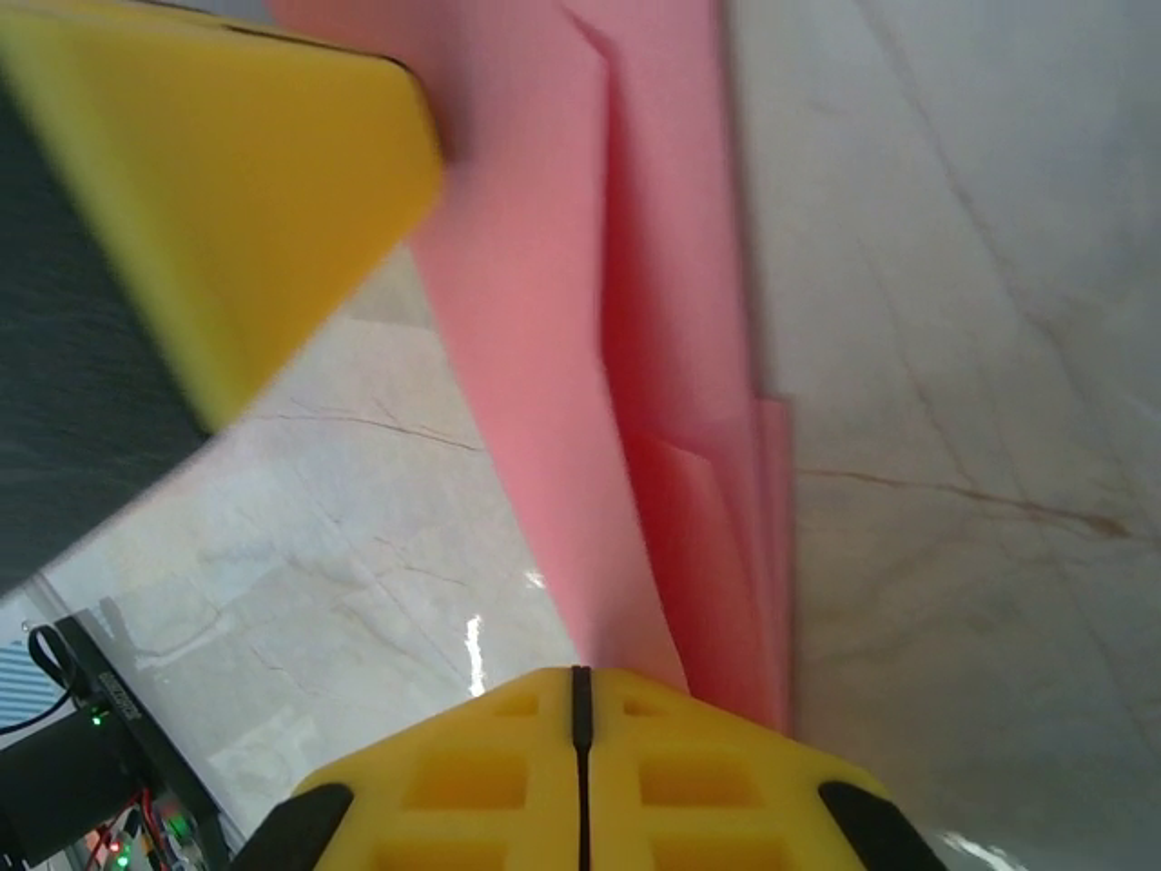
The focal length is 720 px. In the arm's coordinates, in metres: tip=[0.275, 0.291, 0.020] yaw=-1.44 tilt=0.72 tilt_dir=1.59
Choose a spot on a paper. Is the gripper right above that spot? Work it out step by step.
Paper: pixel (577, 245)
Spot straight below the gripper: (621, 674)
Error right in the picture ≈ -0.005 m
Error up in the picture ≈ 0.058 m
Picture right, in the arm's axes = (cos(yaw), sin(yaw)) = (cos(-1.44), sin(-1.44)) = (0.130, -0.991)
Picture up, in the arm's axes = (-sin(yaw), cos(yaw)) = (0.991, 0.130)
Move = error right × picture right + error up × picture up = -0.005 × (0.130, -0.991) + 0.058 × (0.991, 0.130) = (0.057, 0.012) m
Goal = tip + move = (0.275, 0.291) + (0.057, 0.012) = (0.332, 0.303) m
Length of the move = √(0.057² + 0.012²) = 0.058 m
Lined up (within 0.02 m)? 0.058 ≥ 0.02, so no
